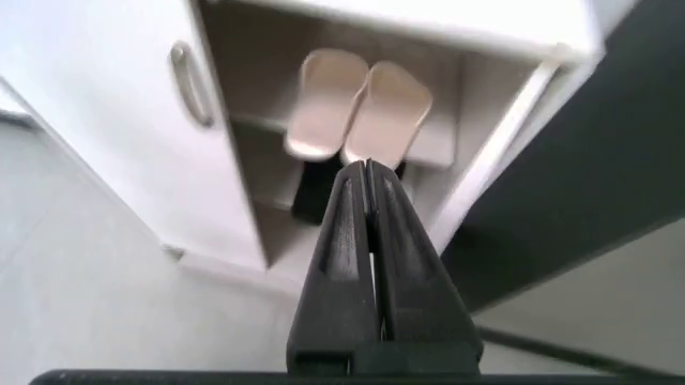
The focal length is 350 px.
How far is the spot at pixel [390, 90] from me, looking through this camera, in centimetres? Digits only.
44.6

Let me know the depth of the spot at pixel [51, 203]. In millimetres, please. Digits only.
951

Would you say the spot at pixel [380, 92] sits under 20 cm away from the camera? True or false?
false

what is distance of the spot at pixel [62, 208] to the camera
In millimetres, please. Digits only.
949

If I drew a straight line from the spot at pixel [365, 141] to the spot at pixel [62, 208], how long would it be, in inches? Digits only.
37.7

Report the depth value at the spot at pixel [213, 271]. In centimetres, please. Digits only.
88.0

